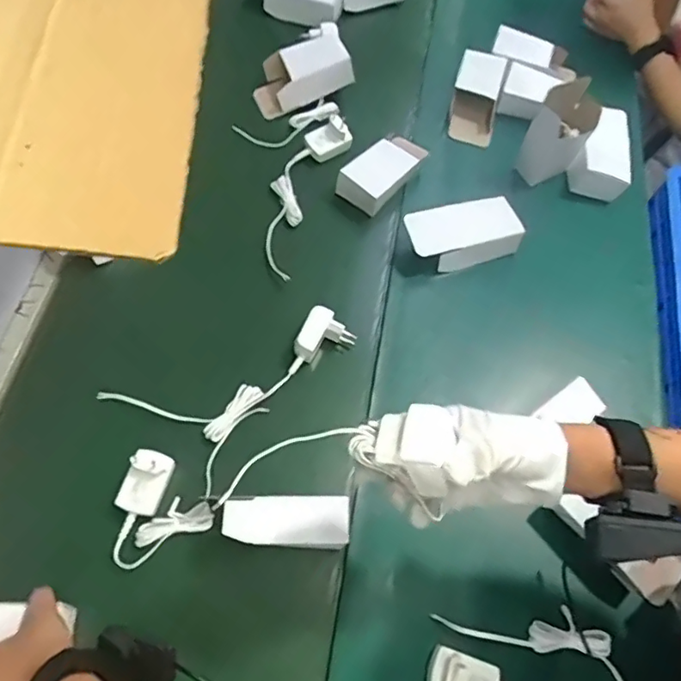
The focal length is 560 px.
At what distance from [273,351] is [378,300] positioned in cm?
15.0

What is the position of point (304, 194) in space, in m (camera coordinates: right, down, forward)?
(-0.051, -0.207, 0.803)

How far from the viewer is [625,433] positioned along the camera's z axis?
0.388 m

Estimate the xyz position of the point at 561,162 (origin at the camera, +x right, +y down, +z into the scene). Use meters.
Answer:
(0.310, -0.250, 0.793)

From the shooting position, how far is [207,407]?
2.467 ft

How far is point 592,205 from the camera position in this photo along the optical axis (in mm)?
793

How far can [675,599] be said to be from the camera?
0.528 m

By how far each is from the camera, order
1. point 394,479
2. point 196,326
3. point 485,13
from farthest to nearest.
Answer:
point 485,13 > point 196,326 > point 394,479

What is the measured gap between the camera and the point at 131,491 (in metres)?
0.567

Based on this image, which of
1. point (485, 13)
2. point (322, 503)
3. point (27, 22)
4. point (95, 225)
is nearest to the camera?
point (95, 225)

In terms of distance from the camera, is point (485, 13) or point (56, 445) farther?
point (485, 13)

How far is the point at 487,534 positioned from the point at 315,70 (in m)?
0.682

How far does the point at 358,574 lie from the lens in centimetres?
56.4

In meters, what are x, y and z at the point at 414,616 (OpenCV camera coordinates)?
(0.072, 0.268, 0.550)

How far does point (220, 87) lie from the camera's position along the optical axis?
829 millimetres

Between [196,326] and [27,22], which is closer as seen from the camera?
[27,22]

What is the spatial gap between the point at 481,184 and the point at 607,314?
266 millimetres

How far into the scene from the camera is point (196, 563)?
553mm

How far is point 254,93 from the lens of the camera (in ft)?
2.818

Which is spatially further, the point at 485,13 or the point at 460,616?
the point at 485,13

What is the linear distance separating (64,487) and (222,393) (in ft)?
0.791

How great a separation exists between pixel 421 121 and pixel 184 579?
686mm

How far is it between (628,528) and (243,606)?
14.20 inches
